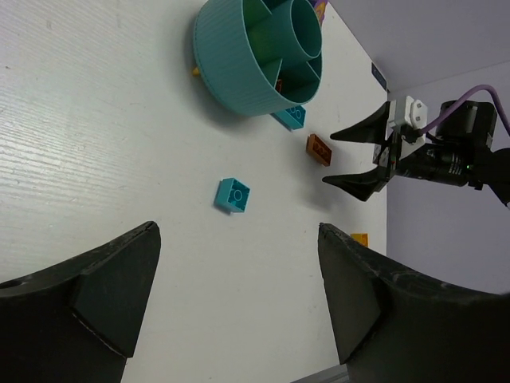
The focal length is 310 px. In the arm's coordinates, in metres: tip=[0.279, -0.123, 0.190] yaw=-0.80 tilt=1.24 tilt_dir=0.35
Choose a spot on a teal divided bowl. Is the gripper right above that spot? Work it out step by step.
Teal divided bowl: pixel (284, 36)
Where the gripper would land: (84, 235)
Error right in the picture ≈ 0.127 m
Error up in the picture ≈ 0.198 m
Picture right, in the arm's axes = (cos(yaw), sin(yaw)) = (cos(-0.80), sin(-0.80)) = (0.697, -0.717)
Picture up, in the arm's axes = (-sin(yaw), cos(yaw)) = (0.717, 0.697)
Move = error right × picture right + error up × picture up = 0.127 × (0.697, -0.717) + 0.198 × (0.717, 0.697) = (0.230, 0.047) m
Target = tip + move = (0.279, -0.123) + (0.230, 0.047) = (0.509, -0.076) m
Length of the move = √(0.230² + 0.047²) = 0.235 m
Lined up (within 0.02 m)? 0.235 ≥ 0.02, so no
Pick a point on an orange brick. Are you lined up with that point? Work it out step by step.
Orange brick: pixel (317, 149)
Where the gripper would land: (84, 235)
Error right in the picture ≈ 0.361 m
Error up in the picture ≈ 0.154 m
Picture right, in the arm's axes = (cos(yaw), sin(yaw)) = (cos(-0.80), sin(-0.80)) = (0.697, -0.717)
Picture up, in the arm's axes = (-sin(yaw), cos(yaw)) = (0.717, 0.697)
Move = error right × picture right + error up × picture up = 0.361 × (0.697, -0.717) + 0.154 × (0.717, 0.697) = (0.362, -0.151) m
Target = tip + move = (0.279, -0.123) + (0.362, -0.151) = (0.641, -0.274) m
Length of the move = √(0.362² + (-0.151)²) = 0.392 m
Lined up (within 0.02 m)? 0.392 ≥ 0.02, so no
